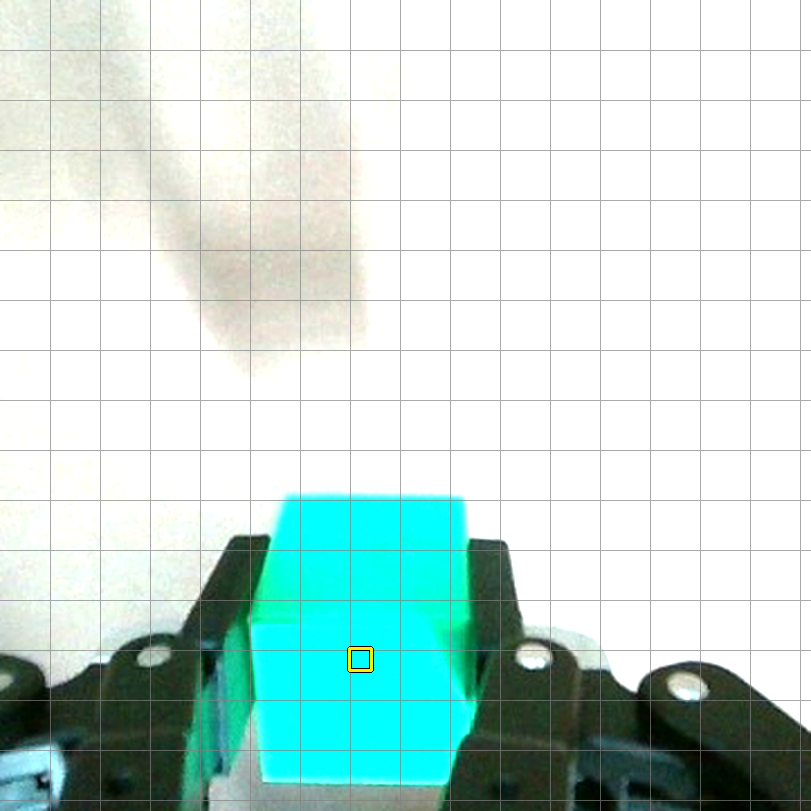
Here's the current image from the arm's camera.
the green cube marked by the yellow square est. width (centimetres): 3.2
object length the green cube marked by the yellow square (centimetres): 4.6
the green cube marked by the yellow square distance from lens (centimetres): 12.9
